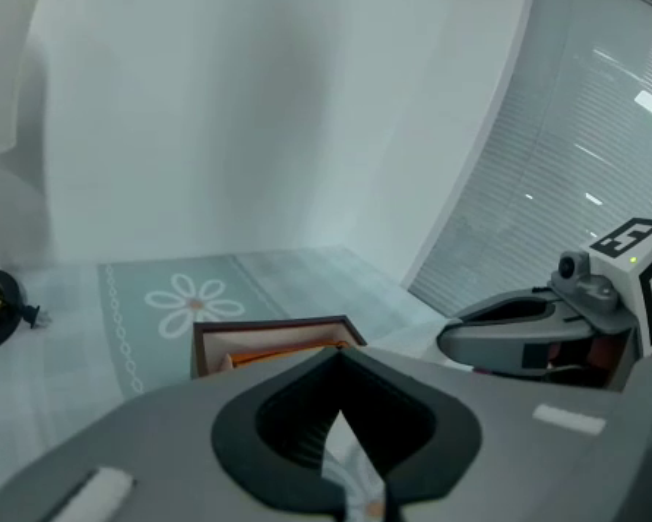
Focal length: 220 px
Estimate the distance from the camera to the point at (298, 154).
496 mm.
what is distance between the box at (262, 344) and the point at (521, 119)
908 mm.
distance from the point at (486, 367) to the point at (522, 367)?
24 mm.
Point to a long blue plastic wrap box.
Not in this picture.
